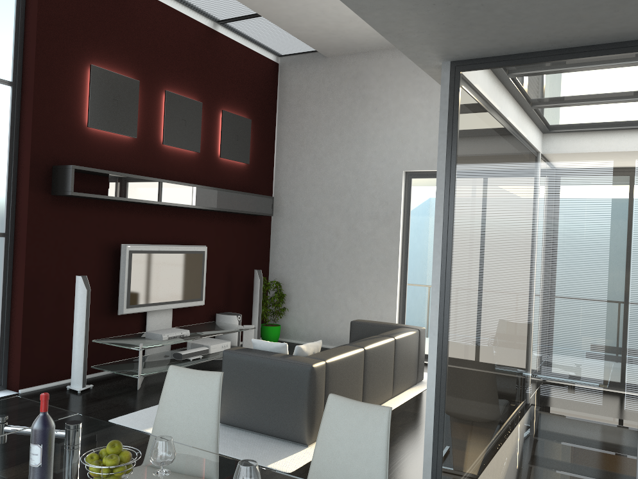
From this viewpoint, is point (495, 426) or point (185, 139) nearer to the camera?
point (495, 426)

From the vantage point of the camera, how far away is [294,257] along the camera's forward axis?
9.09 meters

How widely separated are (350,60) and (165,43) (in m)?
2.88

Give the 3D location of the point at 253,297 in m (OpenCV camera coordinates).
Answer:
(-0.96, 0.85, 8.36)

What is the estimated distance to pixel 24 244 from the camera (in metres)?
5.64

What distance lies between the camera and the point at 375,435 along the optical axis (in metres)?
2.37

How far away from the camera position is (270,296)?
366 inches

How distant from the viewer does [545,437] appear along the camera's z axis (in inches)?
116

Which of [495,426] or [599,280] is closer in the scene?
[599,280]

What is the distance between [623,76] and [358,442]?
7.11 ft

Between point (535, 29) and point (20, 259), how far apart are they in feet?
16.8

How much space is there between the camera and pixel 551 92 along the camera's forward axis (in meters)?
2.97

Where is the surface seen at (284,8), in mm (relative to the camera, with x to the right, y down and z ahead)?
(-435, -2870, 7073)

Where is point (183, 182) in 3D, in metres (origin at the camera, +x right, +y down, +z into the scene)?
(-1.79, -0.76, 7.50)

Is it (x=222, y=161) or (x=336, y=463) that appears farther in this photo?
(x=222, y=161)

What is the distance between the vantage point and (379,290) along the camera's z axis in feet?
27.4

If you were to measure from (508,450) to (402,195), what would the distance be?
549 centimetres

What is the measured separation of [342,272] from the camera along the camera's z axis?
8.65m

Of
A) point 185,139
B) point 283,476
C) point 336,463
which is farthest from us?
point 185,139

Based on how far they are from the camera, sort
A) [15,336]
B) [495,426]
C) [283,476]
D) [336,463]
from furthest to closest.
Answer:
[15,336] > [495,426] > [336,463] > [283,476]

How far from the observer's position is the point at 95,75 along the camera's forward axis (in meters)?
6.19

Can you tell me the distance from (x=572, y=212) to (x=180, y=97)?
5631mm

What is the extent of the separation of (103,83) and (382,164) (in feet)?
13.0
